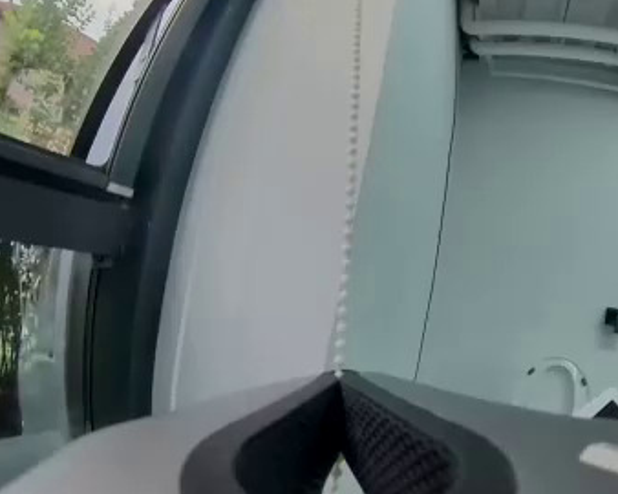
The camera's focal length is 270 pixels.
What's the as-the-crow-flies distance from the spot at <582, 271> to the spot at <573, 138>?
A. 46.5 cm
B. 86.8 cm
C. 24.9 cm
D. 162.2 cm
B
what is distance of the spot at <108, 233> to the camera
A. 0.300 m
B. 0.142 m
A
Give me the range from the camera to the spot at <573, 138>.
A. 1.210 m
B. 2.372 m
A
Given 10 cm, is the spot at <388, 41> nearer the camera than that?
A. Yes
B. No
B
